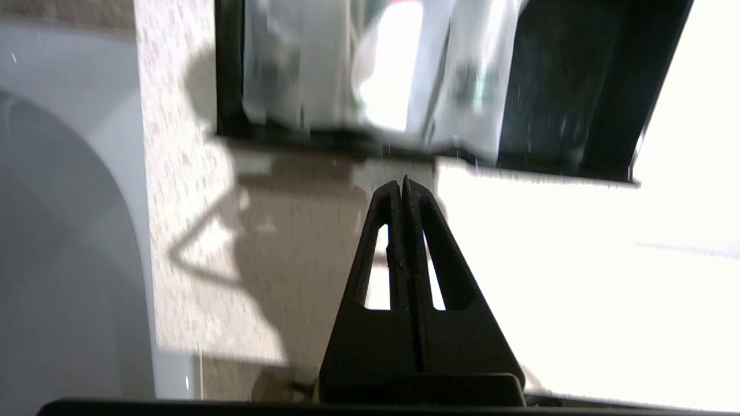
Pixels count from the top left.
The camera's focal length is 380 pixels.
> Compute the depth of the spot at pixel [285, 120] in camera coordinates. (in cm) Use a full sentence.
The estimated depth of the spot at pixel [285, 120] from the camera is 19.1cm.
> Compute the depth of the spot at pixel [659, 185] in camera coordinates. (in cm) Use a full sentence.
The estimated depth of the spot at pixel [659, 185] from the camera is 23.6cm.
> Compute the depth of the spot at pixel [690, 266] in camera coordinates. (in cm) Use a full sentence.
The estimated depth of the spot at pixel [690, 266] from the camera is 25.5cm.
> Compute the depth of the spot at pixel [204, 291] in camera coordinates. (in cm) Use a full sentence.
The estimated depth of the spot at pixel [204, 291] from the camera is 26.6cm.
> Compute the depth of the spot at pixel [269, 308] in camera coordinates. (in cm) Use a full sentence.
The estimated depth of the spot at pixel [269, 308] from the camera is 26.9cm.
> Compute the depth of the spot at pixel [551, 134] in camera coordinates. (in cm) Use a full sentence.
The estimated depth of the spot at pixel [551, 134] from the camera is 21.1cm.
